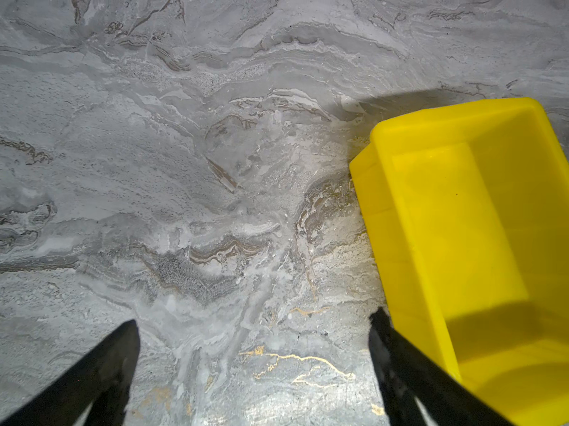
With the gripper as reference, the bin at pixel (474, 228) sits to the right.
Measured along the approach axis, the fingertips are short of the bin by 17.4 centimetres.
